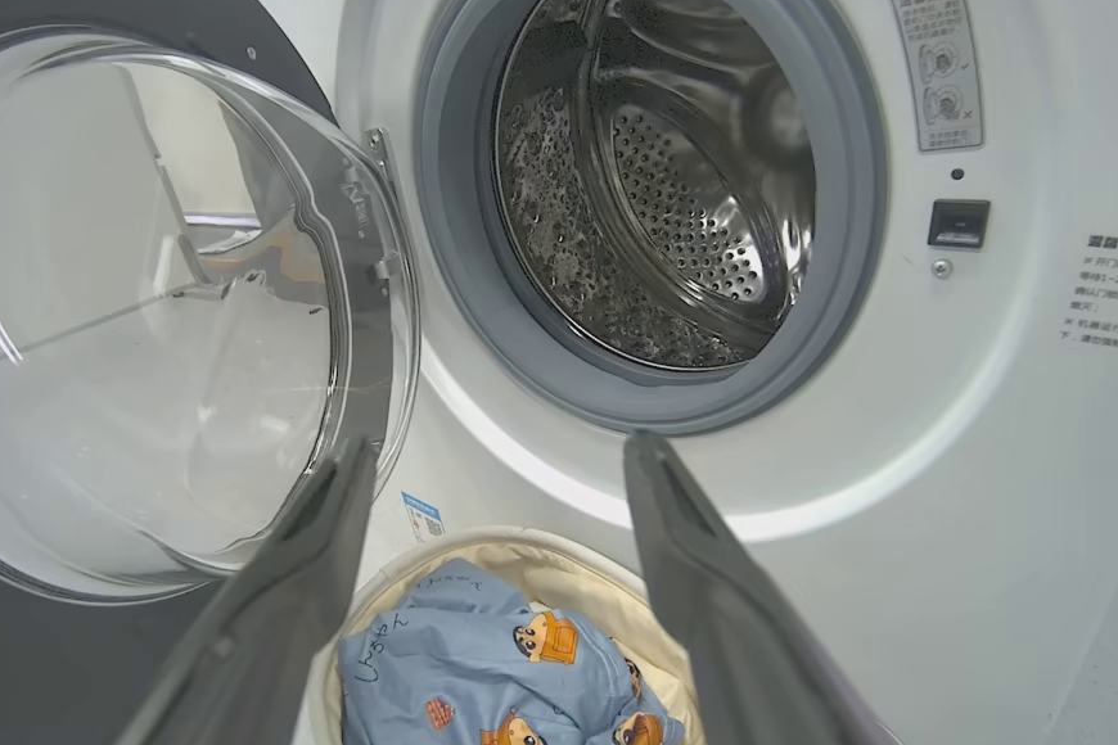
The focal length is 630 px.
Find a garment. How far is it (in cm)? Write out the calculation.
Location: (510, 727)
Endpoints: (343, 694), (654, 694)
Span in pixels = 654 - 343 = 311 px
True span: about 21.2 cm
Depth = focal length * true span / span in pixels = 630 * 21.2 / 311 = 42.9 cm
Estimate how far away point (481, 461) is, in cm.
60.1
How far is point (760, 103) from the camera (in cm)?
62.2
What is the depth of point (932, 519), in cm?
33.6
